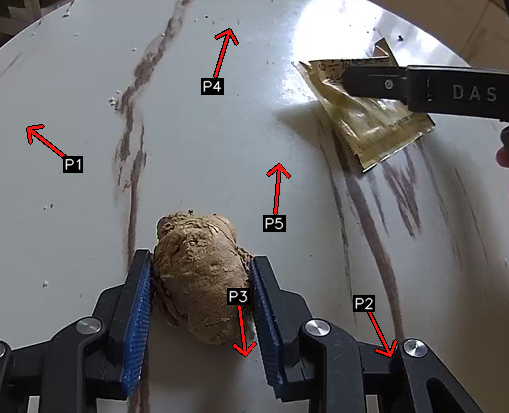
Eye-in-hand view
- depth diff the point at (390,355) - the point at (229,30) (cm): -17.2
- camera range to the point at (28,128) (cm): 16.0
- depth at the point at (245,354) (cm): 12.7
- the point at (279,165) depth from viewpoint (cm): 18.1
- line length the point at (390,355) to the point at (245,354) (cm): 6.7
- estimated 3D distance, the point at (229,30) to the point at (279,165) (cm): 14.2
